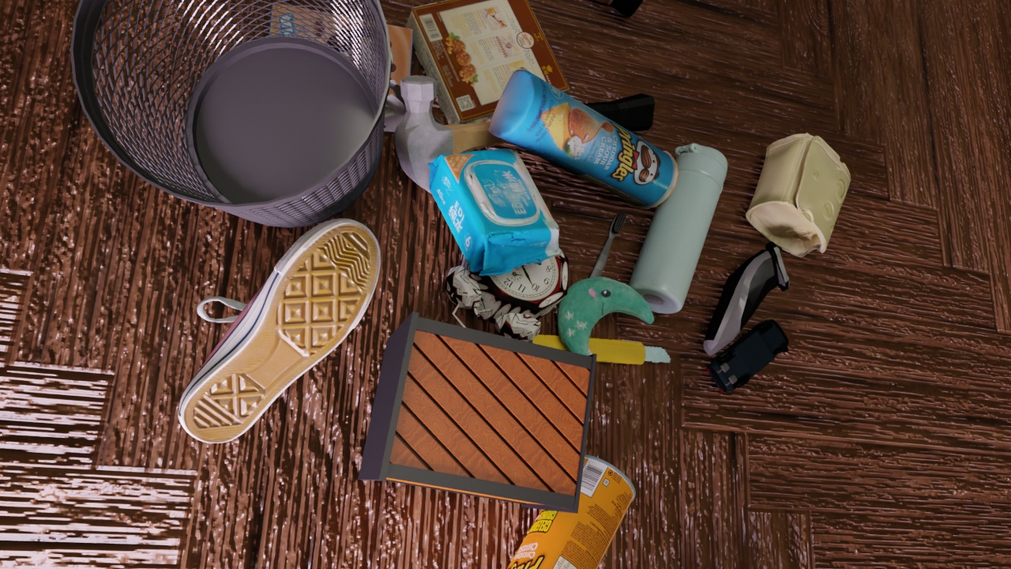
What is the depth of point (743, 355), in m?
0.832
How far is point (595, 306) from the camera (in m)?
0.771
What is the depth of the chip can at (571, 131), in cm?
78.1
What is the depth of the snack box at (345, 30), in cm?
78.3
